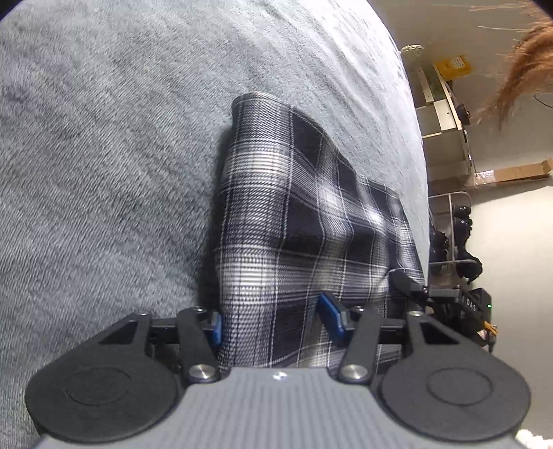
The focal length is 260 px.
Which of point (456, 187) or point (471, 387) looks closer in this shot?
point (471, 387)

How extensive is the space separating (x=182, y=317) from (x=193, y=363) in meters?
0.033

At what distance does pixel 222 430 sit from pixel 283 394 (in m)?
0.018

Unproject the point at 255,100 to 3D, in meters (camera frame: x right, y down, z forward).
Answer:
(-0.012, -0.076, 0.133)

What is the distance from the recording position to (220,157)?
13.5 cm

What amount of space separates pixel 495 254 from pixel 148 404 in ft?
5.875

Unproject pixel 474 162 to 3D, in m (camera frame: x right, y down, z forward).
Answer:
(1.466, -0.532, 1.449)

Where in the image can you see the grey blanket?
(103, 155)

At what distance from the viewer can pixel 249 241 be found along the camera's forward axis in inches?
4.87

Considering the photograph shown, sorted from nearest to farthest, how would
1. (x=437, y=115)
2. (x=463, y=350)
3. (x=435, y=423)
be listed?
(x=435, y=423), (x=463, y=350), (x=437, y=115)

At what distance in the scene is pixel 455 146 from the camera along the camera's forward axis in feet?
4.236

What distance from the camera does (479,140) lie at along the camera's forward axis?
4.769ft

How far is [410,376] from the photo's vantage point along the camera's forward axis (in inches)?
2.07

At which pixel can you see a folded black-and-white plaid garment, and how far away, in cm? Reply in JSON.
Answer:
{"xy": [297, 213], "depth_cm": 14.0}

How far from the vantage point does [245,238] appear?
123 mm

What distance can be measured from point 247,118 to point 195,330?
109mm

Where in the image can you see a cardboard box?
[512,172]

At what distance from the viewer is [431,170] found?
1625 mm

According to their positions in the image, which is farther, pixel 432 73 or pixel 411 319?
pixel 432 73

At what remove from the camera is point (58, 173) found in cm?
7.2
